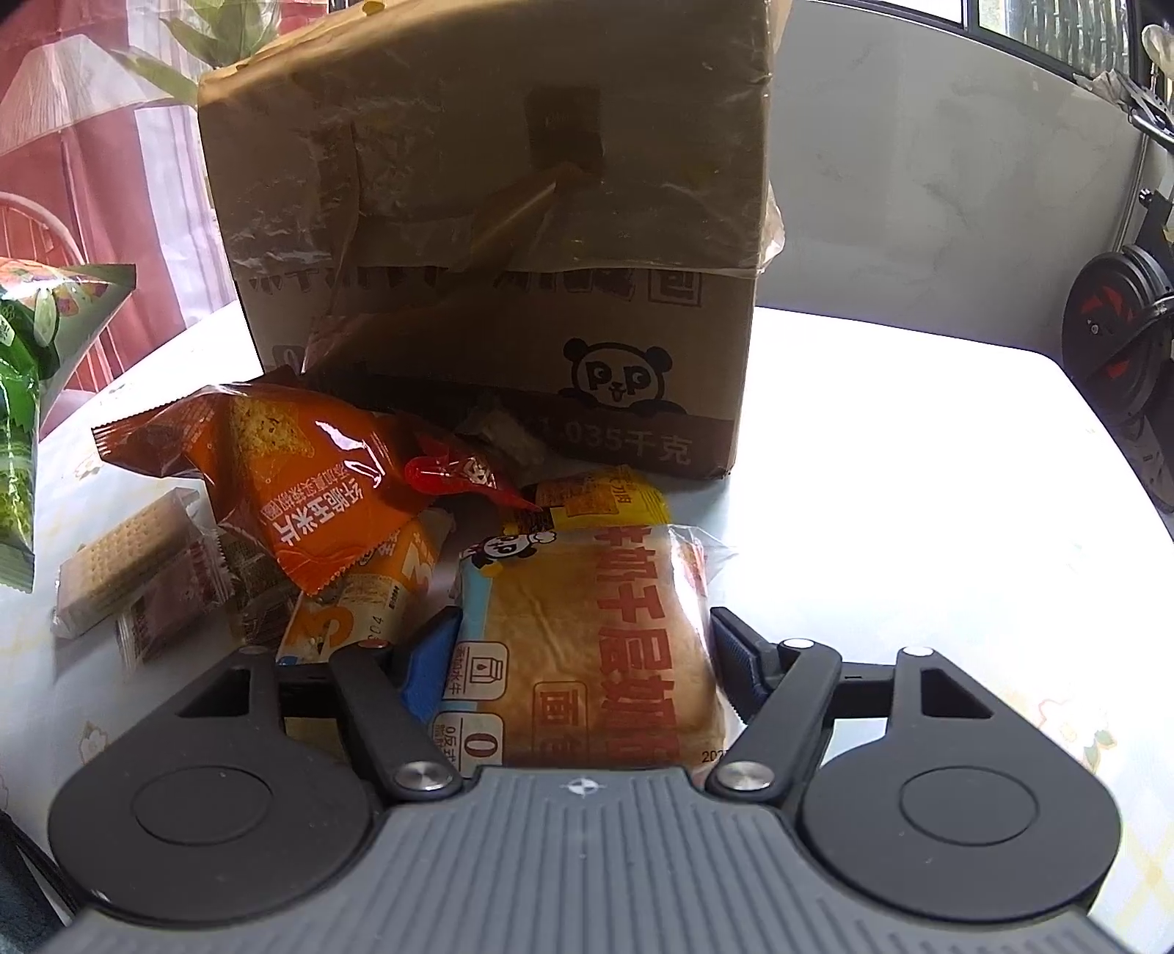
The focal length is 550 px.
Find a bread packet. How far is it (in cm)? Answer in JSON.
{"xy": [595, 646], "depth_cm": 12.1}
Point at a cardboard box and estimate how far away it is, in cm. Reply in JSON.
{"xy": [500, 243], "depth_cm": 18.3}
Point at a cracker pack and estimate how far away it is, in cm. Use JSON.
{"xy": [125, 566], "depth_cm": 19.8}
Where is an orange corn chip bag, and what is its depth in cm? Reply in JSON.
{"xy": [294, 478], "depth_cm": 16.1}
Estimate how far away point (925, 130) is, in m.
0.991
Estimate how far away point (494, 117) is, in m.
0.167
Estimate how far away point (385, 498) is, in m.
0.185
